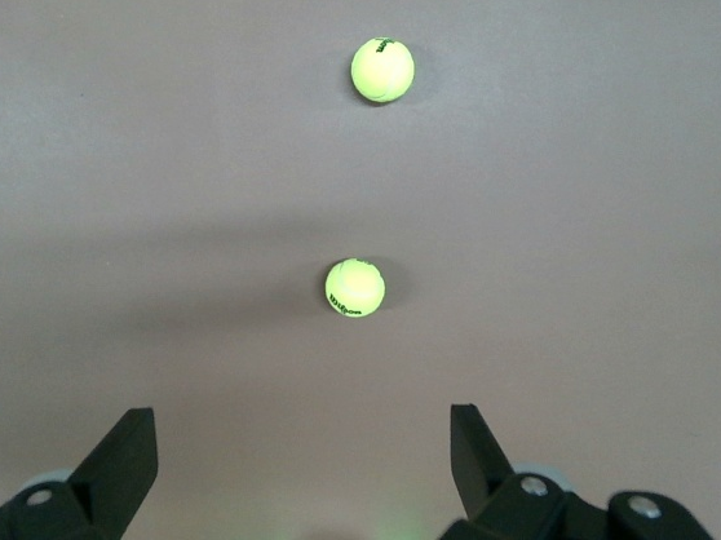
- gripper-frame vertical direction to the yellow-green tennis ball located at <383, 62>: up
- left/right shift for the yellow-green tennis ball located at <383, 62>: right: 6.3 centimeters
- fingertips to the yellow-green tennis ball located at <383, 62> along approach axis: 38.5 centimeters
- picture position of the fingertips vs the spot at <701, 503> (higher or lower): higher
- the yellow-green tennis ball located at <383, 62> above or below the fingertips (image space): above
